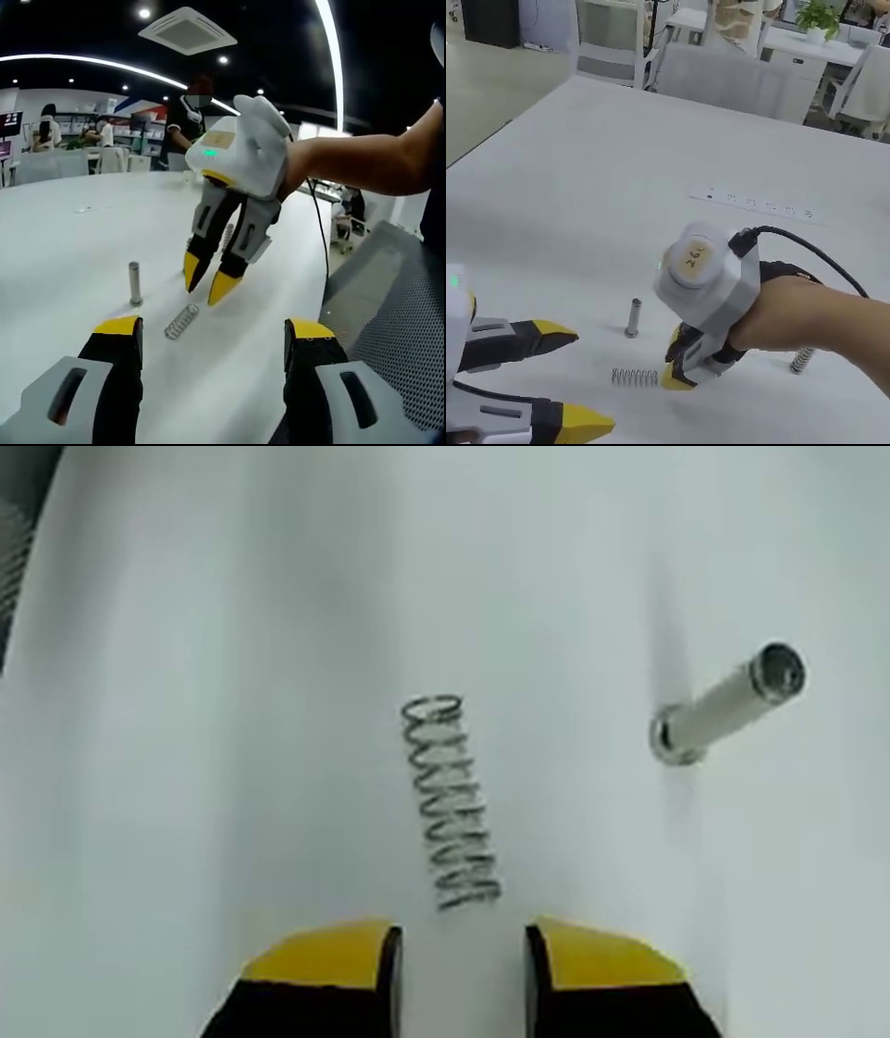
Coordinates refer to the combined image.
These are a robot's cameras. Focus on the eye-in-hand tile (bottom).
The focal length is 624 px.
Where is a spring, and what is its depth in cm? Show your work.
Pixel: (450, 798)
Edge pixels: (428, 695), (469, 903)
Apparent size = sqrt((469 - 428)^2 + (903 - 695)^2) = 212 px
Actual size: about 5.4 cm
Distance from the camera = focal length * actual size / apparent size = 624 * 5.4 / 212 = 15.9 cm
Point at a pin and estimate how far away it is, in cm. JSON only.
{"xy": [733, 705], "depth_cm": 11.6}
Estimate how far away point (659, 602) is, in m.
0.173
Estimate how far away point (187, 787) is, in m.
0.154
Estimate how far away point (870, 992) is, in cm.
13.2
